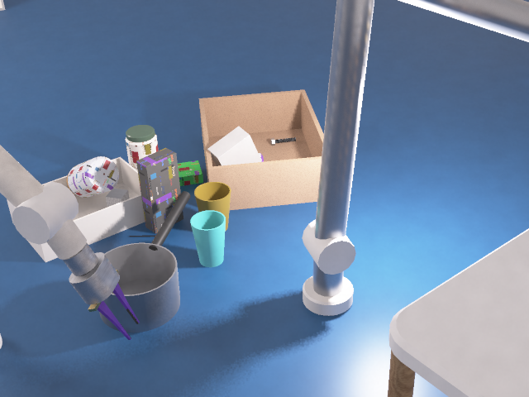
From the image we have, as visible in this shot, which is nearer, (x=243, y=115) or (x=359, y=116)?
(x=359, y=116)

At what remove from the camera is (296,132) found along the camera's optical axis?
6.937ft

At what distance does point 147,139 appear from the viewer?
1810 mm

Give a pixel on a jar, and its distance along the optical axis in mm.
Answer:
(92,177), 1684 mm

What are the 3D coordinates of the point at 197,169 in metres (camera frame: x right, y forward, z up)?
(-0.175, 1.908, 0.076)

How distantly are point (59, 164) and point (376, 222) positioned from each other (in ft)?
2.906

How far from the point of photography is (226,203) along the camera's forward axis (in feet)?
5.466

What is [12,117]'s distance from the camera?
7.459 feet

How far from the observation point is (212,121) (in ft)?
6.846

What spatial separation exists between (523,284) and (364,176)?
1107mm

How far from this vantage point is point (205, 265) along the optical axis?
160.1 centimetres

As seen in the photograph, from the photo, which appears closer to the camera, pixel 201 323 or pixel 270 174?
pixel 201 323

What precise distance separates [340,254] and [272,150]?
70.0 centimetres

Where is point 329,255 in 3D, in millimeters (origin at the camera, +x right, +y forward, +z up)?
(122, 1378, -108)

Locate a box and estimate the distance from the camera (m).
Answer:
(159, 187), 1.666 m

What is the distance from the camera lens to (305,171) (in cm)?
175.8

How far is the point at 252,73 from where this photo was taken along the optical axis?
2.501 meters

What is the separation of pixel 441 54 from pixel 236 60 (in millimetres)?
724

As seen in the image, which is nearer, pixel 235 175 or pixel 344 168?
pixel 344 168
